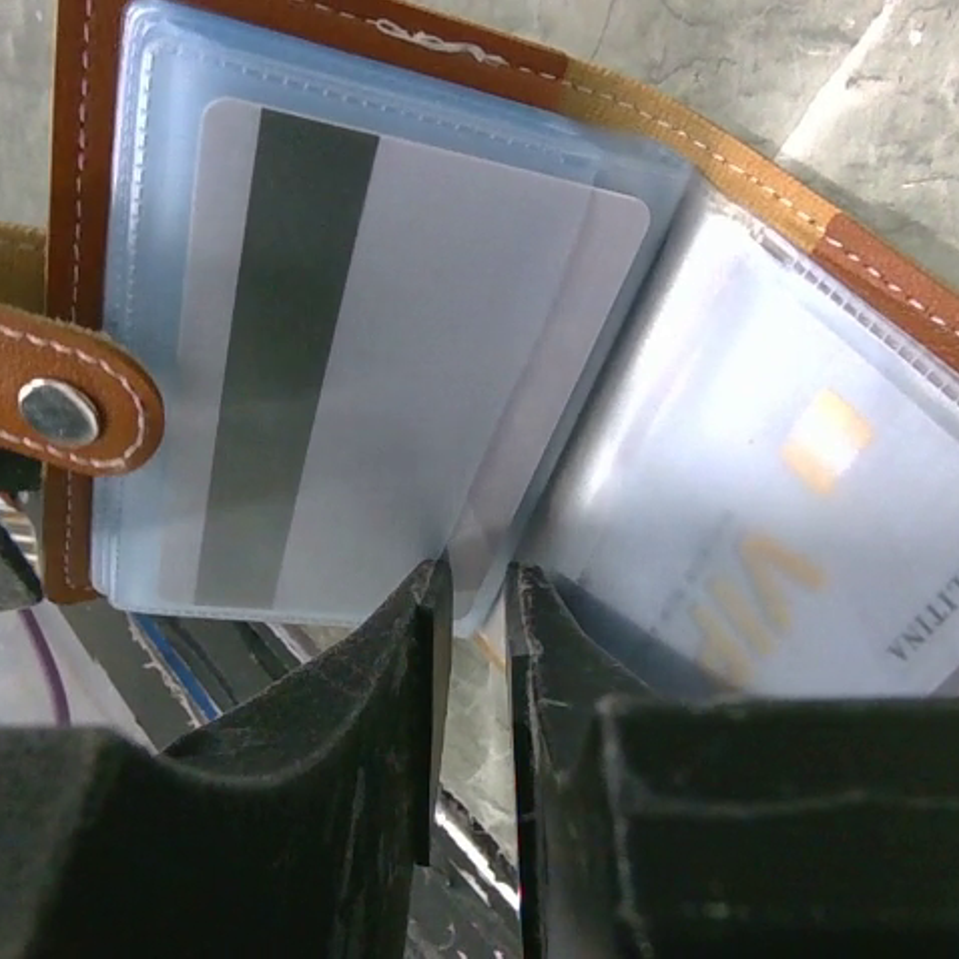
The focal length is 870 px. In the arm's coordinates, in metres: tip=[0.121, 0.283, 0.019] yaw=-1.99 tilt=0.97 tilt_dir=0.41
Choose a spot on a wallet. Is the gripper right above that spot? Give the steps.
Wallet: pixel (5, 368)
Spot straight below the gripper: (482, 581)
Gap right in the image ≈ -0.009 m
Gap up in the image ≈ 0.043 m
Image right, in the arm's axes = (cos(yaw), sin(yaw)) = (cos(-1.99), sin(-1.99)) = (-0.407, -0.913)
Image up, in the arm's axes = (-sin(yaw), cos(yaw)) = (0.913, -0.407)
Move = gap right * image right + gap up * image up = -0.009 * (-0.407, -0.913) + 0.043 * (0.913, -0.407) = (0.043, -0.009) m
New position = tip + move = (0.121, 0.283) + (0.043, -0.009) = (0.164, 0.274) m
Distance to move = sqrt(0.043^2 + (-0.009)^2) = 0.044 m
Lined up (within 0.02 m)? 0.044 >= 0.02, so no
